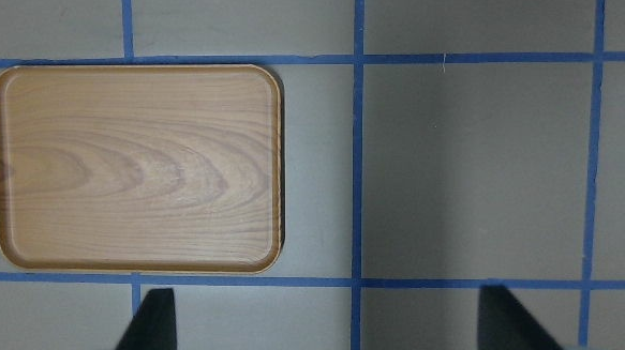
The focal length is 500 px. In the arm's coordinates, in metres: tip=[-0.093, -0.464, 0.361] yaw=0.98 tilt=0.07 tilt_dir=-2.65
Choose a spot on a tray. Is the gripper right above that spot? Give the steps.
Tray: at (137, 167)
Spot straight below the gripper: (317, 148)
Offset right in the picture: about -0.194 m
Offset up in the picture: about -0.020 m
Picture right, in the arm's axes = (cos(yaw), sin(yaw)) = (cos(0.98), sin(0.98)) = (0.557, 0.830)
Picture up, in the arm's axes = (-sin(yaw), cos(yaw)) = (-0.830, 0.557)
Move = offset right * picture right + offset up * picture up = -0.194 * (0.557, 0.830) + (-0.020) * (-0.830, 0.557) = (-0.091, -0.172) m
Target = tip + move = (-0.093, -0.464) + (-0.091, -0.172) = (-0.184, -0.636) m
Length of the move = sqrt((-0.091)^2 + (-0.172)^2) = 0.195 m
Lined up (within 0.02 m)? 0.195 >= 0.02, so no
